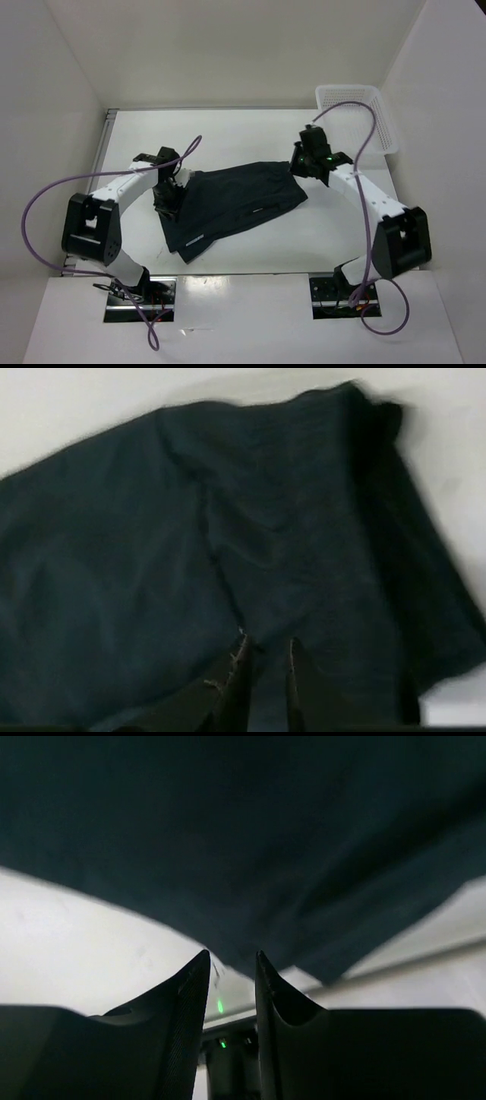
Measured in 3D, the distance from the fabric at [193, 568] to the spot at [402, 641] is 123 mm.
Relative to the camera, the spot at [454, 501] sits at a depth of 233 mm.
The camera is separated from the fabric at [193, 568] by 275 mm.
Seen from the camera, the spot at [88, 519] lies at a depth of 310 mm.
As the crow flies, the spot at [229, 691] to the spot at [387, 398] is 195 mm.
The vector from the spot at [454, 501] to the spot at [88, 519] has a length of 219 mm.
